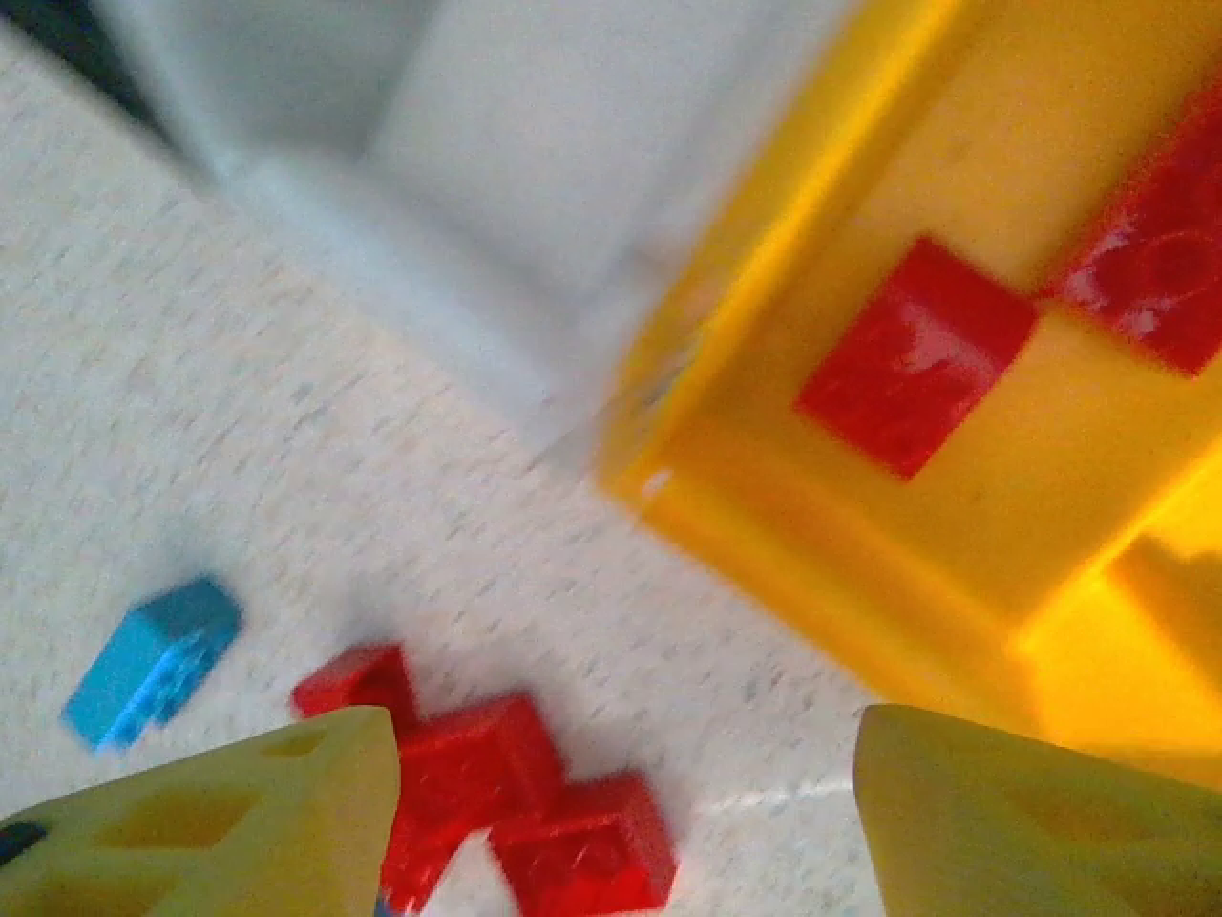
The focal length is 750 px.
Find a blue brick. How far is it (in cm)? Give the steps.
Pixel: (172, 639)
Edge pixels: (90, 746), (214, 582)
Size in pixels = sqrt((214 - 90)^2 + (746 - 582)^2) = 206 px
Physical size ≈ 6.9 cm
Depth = focal length * physical size / size in pixels = 750 * 6.9 / 206 = 25.1 cm
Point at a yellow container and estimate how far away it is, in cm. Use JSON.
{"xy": [1028, 587], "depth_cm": 18.2}
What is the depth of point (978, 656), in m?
0.167
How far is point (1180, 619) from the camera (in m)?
0.141
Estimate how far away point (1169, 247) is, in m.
0.142
